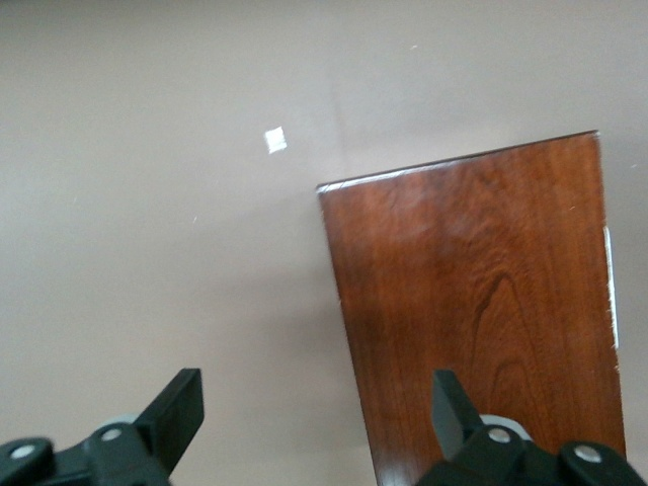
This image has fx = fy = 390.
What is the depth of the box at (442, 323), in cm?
36.8
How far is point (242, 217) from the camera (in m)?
0.577
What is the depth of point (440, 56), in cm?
53.0
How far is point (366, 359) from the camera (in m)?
0.387
